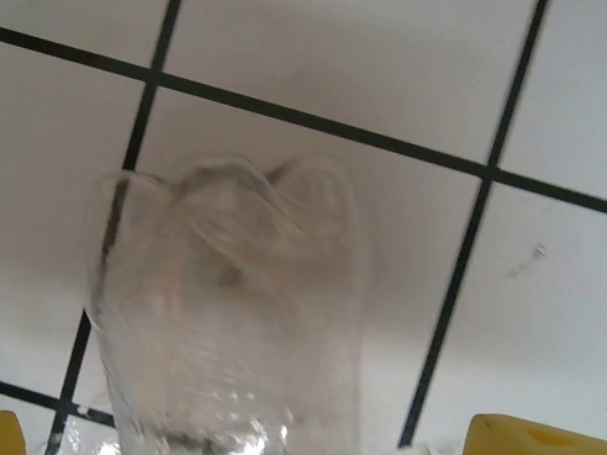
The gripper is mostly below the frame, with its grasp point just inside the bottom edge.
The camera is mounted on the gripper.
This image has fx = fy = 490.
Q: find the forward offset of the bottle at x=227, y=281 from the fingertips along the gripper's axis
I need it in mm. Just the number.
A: 54
